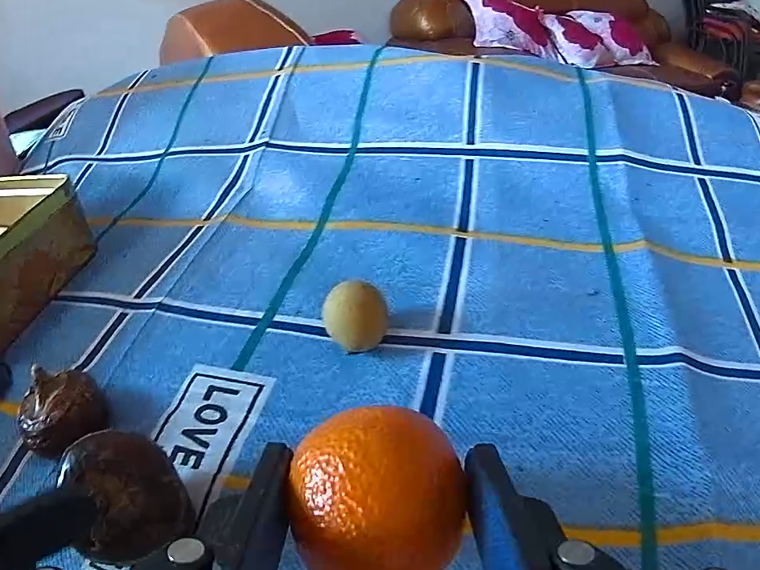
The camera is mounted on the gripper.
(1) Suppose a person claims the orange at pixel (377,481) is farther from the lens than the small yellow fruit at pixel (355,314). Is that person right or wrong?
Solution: Wrong.
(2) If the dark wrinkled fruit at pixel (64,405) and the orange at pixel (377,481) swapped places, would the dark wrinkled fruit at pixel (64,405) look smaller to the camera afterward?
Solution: No.
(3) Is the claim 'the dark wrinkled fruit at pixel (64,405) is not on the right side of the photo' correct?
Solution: Yes.
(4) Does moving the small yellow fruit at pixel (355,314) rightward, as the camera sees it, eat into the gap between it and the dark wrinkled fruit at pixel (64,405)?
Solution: No.
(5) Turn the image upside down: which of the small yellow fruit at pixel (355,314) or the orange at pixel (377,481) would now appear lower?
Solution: The small yellow fruit.
